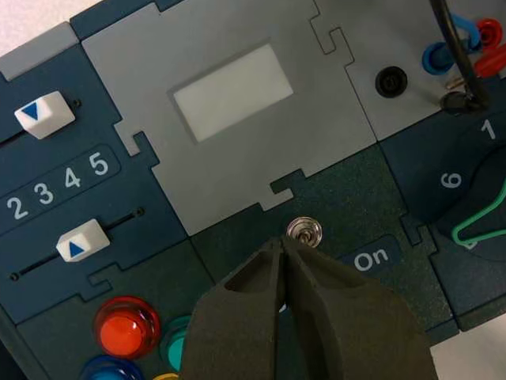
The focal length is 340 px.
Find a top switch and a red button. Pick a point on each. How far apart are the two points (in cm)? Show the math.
Top switch: at (44, 115), depth ~ 13.8 cm
Red button: at (126, 320), depth ~ 16.1 cm
Gap in the image plane ~ 9.5 cm
Depth gap = 16.1 - 13.8 = 2.3 cm
Distance = sqrt(gap in the image plane**2 + depth gap**2) = sqrt(9.5**2 + 2.3**2) = 9.8 cm
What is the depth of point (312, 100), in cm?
15.4
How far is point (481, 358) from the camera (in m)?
0.273
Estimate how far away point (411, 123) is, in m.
0.157
